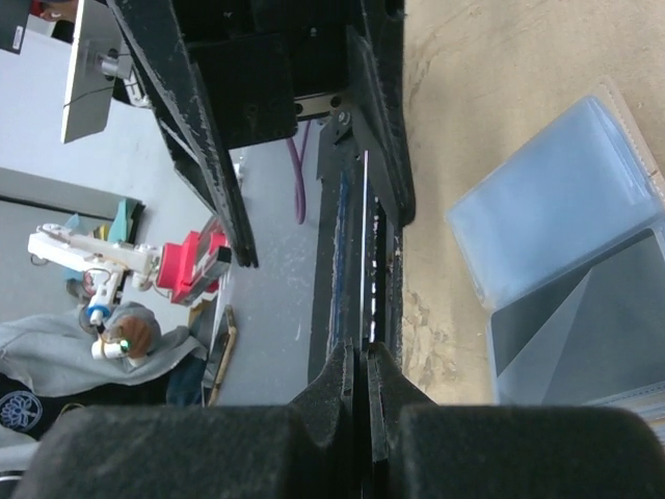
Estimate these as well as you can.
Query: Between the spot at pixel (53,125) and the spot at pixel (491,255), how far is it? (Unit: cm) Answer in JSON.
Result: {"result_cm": 310.6}
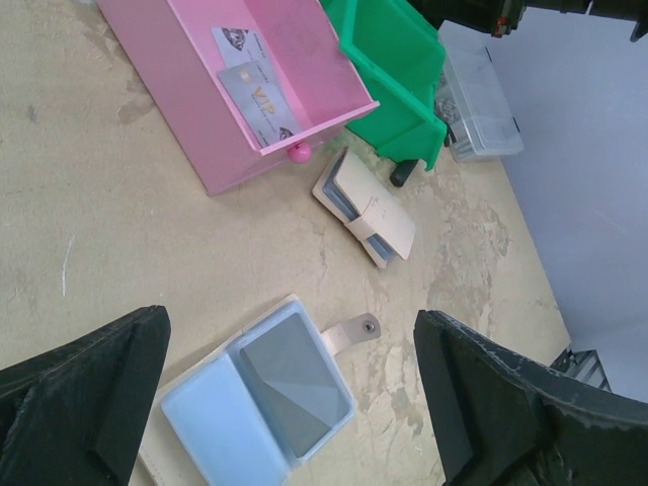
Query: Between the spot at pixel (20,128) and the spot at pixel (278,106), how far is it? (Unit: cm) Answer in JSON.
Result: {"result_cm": 20.7}
